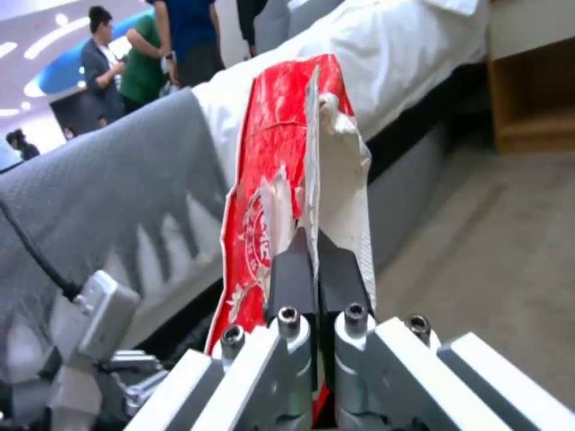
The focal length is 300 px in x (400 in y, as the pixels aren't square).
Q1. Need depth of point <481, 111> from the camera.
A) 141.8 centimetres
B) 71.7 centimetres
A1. A)

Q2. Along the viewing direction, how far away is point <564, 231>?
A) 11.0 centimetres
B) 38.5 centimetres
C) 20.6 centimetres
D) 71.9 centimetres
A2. D)

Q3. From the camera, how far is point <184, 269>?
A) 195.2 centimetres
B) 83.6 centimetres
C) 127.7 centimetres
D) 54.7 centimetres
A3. D)

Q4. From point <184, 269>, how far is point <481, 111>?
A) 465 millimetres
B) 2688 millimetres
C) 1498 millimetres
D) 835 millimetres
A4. C)

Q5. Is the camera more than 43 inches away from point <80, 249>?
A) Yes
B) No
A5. B)

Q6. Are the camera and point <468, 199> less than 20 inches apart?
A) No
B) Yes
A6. A)

